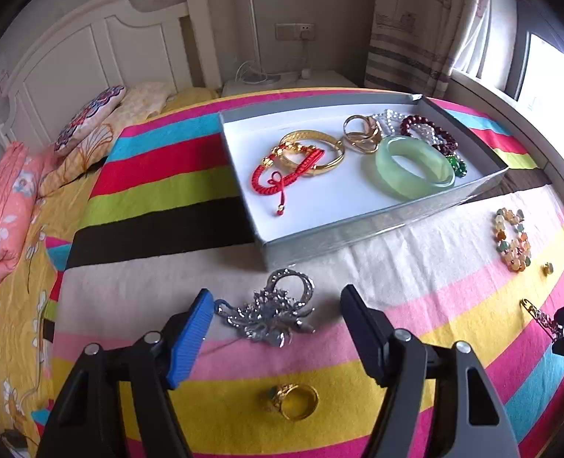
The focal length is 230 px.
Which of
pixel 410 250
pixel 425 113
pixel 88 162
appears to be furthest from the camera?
pixel 88 162

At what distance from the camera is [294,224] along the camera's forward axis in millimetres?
152

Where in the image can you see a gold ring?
(296, 400)

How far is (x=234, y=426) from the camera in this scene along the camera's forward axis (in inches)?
3.22

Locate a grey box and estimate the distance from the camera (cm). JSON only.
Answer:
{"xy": [351, 229], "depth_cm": 12.2}

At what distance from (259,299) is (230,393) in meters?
0.055

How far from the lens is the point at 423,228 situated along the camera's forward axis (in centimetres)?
14.8

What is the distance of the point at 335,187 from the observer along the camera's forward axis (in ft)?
0.558

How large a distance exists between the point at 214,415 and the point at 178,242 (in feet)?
0.387

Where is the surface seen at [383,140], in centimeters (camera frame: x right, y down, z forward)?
(9.2, -8.1, 18.0)

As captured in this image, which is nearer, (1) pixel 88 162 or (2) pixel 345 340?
(2) pixel 345 340

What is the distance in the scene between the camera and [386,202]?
0.161 m

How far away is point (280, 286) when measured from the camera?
5.09 inches

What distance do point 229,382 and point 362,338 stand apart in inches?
2.84

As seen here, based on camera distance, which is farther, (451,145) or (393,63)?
(393,63)

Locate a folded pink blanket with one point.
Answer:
[5,211]

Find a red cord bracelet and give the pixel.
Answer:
(278, 174)

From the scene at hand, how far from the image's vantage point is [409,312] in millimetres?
114

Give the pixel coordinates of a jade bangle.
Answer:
(414, 166)

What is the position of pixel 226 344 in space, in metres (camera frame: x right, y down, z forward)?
(-0.030, 0.063, 0.110)

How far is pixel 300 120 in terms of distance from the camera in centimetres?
22.9

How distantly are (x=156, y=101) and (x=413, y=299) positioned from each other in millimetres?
931

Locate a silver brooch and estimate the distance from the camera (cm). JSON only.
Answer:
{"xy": [274, 314], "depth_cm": 11.0}
